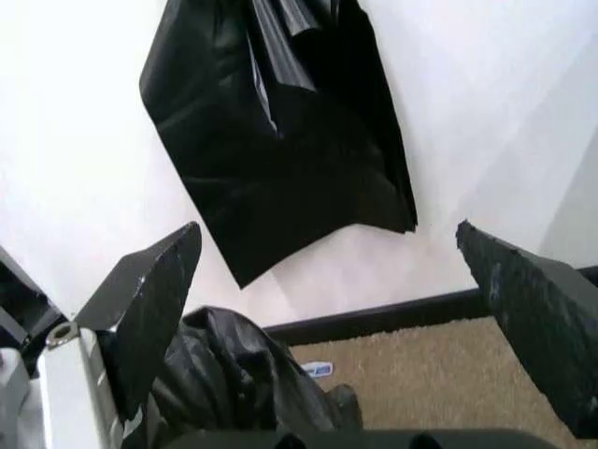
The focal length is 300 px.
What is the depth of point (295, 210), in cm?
47.4
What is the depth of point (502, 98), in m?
0.377
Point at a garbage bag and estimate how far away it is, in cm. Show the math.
Pixel: (225, 95)
Opposite edges: (170, 155), (386, 83)
Apparent size = sqrt((386 - 170)**2 + (155 - 83)**2) = 228 px
Real size ~ 28.4 cm
Distance = focal length * real size / apparent size = 300 * 28.4 / 228 = 37.4 cm
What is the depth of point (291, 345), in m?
0.692
